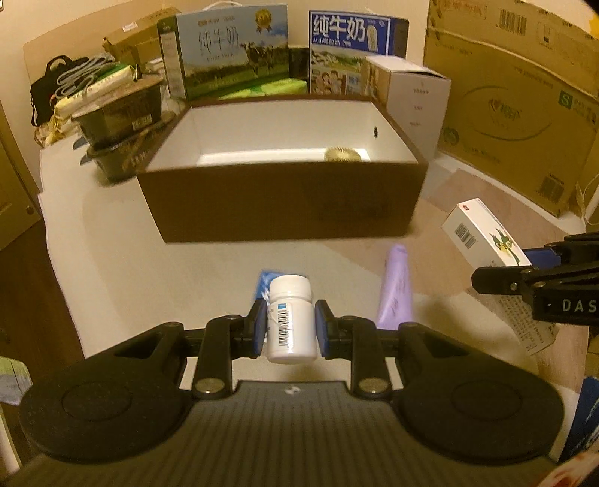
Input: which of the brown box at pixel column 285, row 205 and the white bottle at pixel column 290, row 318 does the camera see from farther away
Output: brown box
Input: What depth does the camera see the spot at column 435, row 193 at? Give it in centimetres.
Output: 43.2
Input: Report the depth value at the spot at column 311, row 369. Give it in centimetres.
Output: 24.6
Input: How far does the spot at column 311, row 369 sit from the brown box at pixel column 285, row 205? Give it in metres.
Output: 0.180
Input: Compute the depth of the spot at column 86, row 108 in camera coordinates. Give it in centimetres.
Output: 38.3
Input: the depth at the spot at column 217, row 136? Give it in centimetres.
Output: 49.5
